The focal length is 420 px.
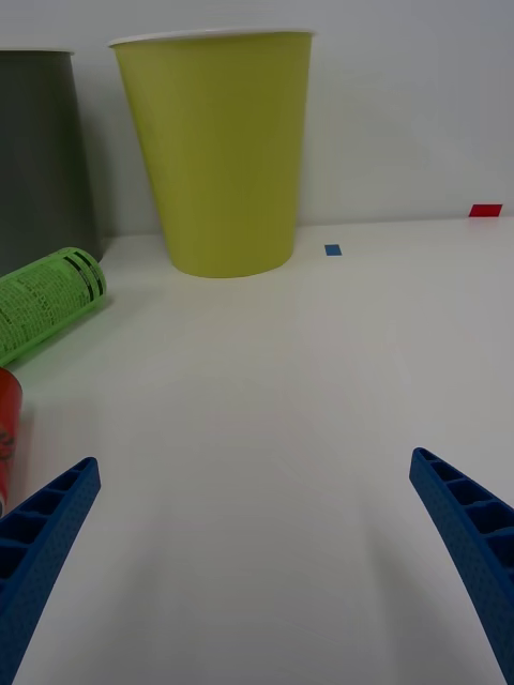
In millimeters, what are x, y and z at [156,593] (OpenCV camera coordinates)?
(-46, 116, 193)

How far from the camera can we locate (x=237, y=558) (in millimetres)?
205

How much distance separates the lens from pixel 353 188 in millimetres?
604

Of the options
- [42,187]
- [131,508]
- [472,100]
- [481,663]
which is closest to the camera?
[481,663]

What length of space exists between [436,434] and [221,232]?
29.7 centimetres

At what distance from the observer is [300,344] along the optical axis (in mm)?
361

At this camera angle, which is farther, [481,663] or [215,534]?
[215,534]

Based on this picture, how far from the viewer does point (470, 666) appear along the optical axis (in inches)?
6.46

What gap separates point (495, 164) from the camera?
1.921 feet

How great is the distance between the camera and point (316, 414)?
287mm

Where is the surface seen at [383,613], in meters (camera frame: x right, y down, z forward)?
(0.056, 0.118, 0.181)

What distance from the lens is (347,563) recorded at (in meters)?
0.20

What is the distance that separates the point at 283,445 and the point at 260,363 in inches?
3.59

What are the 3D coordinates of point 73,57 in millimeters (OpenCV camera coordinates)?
(-224, -352, 511)

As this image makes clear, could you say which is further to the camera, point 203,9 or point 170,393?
point 203,9

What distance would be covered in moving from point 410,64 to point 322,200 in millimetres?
193

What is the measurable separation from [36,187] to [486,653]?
51.7cm

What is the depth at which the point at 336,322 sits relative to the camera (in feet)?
1.27

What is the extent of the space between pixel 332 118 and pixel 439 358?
381 millimetres

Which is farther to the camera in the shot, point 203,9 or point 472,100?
point 472,100

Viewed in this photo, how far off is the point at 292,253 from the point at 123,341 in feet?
0.84

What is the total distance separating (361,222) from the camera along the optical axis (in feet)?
2.07

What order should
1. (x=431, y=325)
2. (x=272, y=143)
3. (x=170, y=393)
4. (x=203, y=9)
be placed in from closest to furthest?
(x=170, y=393) < (x=431, y=325) < (x=272, y=143) < (x=203, y=9)
